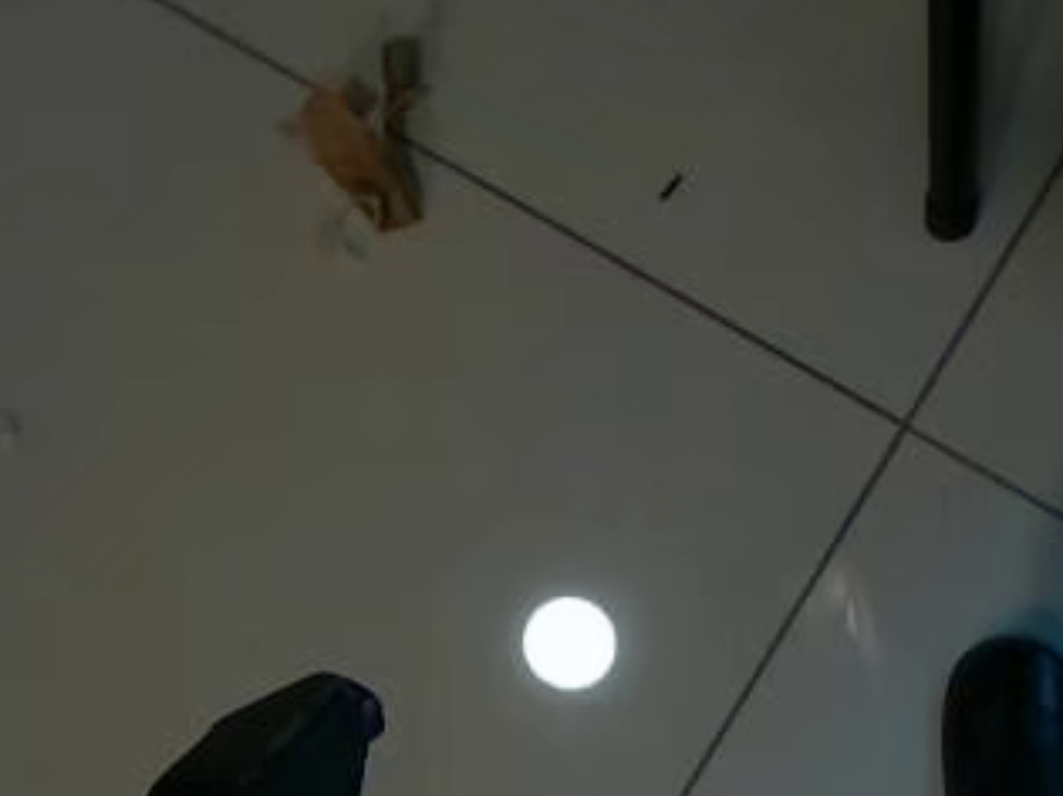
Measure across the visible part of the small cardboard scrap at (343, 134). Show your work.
Real span ≈ 5.3 cm
Edge pixels: (295, 134), (403, 134)
Span in pixels = 403 - 295 = 108 px
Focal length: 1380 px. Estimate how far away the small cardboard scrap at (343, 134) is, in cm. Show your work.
Depth = focal length · real span / span in pixels = 1380 · 5.3 / 108 = 67.7 cm
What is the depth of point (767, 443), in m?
0.670
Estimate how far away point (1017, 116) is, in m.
0.631
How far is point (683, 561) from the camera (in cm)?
68.4
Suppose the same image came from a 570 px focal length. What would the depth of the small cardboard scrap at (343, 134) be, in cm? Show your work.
Depth = focal length · real span / span in pixels = 570 · 5.3 / 108 = 28.0 cm
